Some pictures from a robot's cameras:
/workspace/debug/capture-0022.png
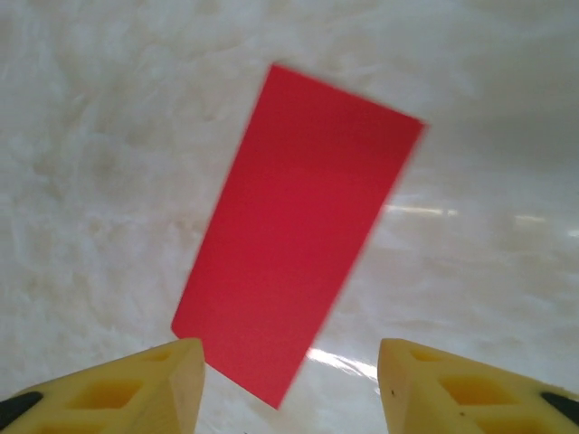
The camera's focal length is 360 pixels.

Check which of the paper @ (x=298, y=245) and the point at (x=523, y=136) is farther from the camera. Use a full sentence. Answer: Between the paper @ (x=298, y=245) and the point at (x=523, y=136), the greater distance from the camera belongs to the paper @ (x=298, y=245).
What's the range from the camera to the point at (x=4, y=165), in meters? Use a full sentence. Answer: The distance between the lens and the point at (x=4, y=165) is 0.338 metres.
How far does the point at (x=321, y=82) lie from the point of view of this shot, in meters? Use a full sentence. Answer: Looking through the camera, the point at (x=321, y=82) is about 0.194 metres away.
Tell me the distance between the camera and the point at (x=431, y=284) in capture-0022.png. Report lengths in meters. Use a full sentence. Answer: From where the picture was taken, the point at (x=431, y=284) in capture-0022.png is about 0.177 metres away.
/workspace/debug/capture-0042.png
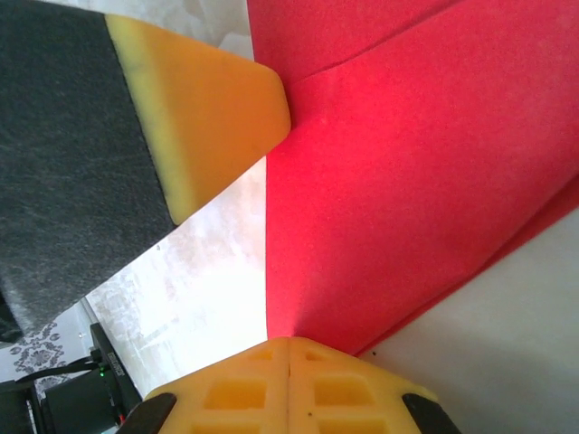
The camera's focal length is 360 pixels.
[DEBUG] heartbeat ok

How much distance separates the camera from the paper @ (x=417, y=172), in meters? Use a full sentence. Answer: Relative to the camera, the paper @ (x=417, y=172) sits at a depth of 0.066 metres.
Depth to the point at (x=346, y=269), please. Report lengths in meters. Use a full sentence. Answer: The point at (x=346, y=269) lies at roughly 0.084 metres from the camera.
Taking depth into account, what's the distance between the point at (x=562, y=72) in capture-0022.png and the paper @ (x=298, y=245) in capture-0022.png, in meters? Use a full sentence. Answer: A string stretched from the point at (x=562, y=72) in capture-0022.png to the paper @ (x=298, y=245) in capture-0022.png would measure 0.146 metres.
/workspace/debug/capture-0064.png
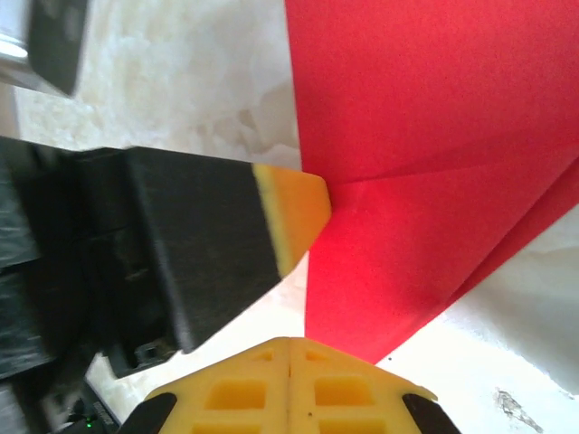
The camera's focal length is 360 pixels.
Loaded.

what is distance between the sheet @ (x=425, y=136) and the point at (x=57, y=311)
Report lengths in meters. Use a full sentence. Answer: The point at (x=57, y=311) lies at a distance from the sheet @ (x=425, y=136) of about 0.102 metres.
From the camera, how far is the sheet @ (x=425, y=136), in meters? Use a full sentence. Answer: The depth of the sheet @ (x=425, y=136) is 0.106 metres.
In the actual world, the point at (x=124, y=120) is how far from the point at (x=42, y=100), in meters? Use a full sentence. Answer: The point at (x=124, y=120) and the point at (x=42, y=100) sit about 0.205 metres from each other.
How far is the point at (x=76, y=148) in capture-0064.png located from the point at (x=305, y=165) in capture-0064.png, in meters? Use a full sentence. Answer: Going straight from the point at (x=76, y=148) in capture-0064.png to the point at (x=305, y=165) in capture-0064.png covers 0.272 metres.
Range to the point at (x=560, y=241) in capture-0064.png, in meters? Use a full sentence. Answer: The point at (x=560, y=241) in capture-0064.png has a depth from the camera of 0.087 metres.
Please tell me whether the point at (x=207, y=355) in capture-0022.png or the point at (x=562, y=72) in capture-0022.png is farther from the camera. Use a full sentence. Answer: Of the point at (x=207, y=355) in capture-0022.png and the point at (x=562, y=72) in capture-0022.png, the camera is farther from the point at (x=207, y=355) in capture-0022.png.
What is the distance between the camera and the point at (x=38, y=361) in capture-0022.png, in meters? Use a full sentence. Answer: The point at (x=38, y=361) in capture-0022.png lies at roughly 0.337 metres from the camera.
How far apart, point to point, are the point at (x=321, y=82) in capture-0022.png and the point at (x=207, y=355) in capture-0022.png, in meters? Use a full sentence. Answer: From the point at (x=321, y=82) in capture-0022.png to the point at (x=207, y=355) in capture-0022.png it is 0.190 metres.
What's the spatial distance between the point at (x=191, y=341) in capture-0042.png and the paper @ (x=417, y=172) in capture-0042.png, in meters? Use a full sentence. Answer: The distance separating the point at (x=191, y=341) in capture-0042.png and the paper @ (x=417, y=172) in capture-0042.png is roughly 0.154 metres.
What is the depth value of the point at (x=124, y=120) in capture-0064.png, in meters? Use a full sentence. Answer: Along the camera's viewing axis, the point at (x=124, y=120) in capture-0064.png is 0.244 metres out.
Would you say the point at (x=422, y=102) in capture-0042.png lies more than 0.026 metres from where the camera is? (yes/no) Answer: yes
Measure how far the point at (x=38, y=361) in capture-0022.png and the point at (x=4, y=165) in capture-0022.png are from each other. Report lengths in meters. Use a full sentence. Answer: The estimated distance from the point at (x=4, y=165) in capture-0022.png to the point at (x=38, y=361) in capture-0022.png is 0.190 metres.
